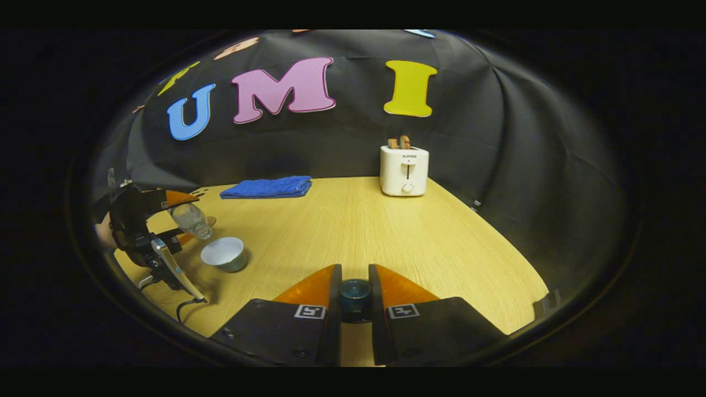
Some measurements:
| point-to-point distance the surface at (373, 161)–the surface at (326, 134) (mm) | 192 |
| the surface at (351, 185)–the surface at (271, 259) distance (mm) | 357 |
| range to the surface at (269, 272) (mm) | 209 |
| camera-to-surface at (271, 259) distance (mm) | 234 |
